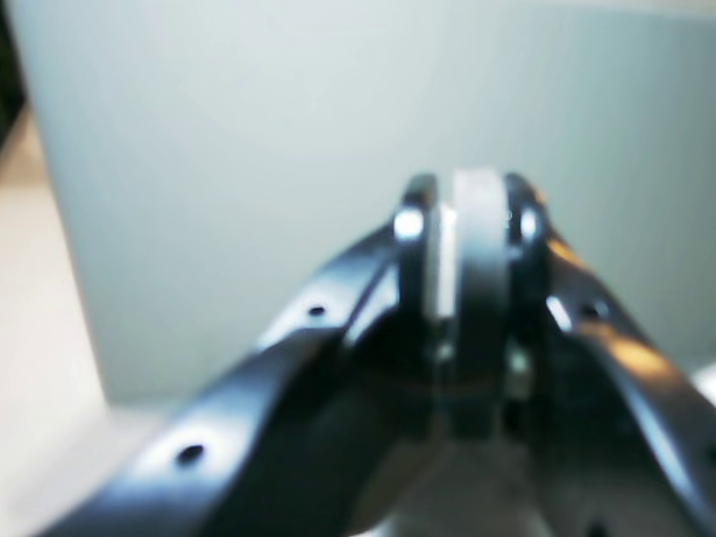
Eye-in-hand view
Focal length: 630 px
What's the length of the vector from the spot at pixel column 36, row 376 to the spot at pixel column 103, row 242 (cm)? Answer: It comes to 25.7 cm.
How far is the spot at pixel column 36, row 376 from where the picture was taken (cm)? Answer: I'd estimate 72.4 cm.
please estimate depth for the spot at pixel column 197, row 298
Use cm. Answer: Approximately 59.8 cm.
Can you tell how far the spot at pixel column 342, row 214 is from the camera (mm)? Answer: 560 mm, roughly.
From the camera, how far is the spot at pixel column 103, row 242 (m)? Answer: Approximately 0.547 m.
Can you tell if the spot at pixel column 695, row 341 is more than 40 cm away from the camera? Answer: yes
